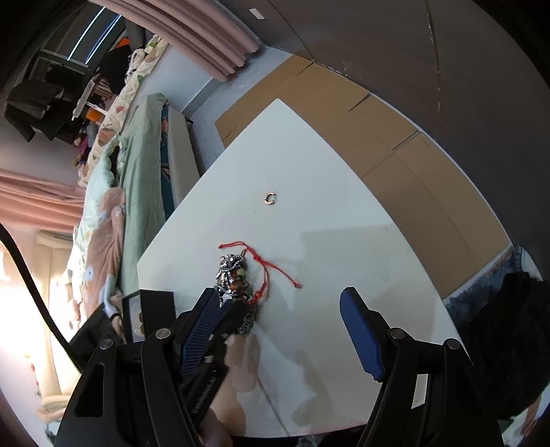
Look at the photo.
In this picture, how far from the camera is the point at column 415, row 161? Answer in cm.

51.1cm

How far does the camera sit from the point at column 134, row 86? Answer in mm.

965mm

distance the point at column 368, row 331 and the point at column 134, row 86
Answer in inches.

70.1in

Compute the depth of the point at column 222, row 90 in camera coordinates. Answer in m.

1.248m

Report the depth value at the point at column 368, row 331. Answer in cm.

7.5cm

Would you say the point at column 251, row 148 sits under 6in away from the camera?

No

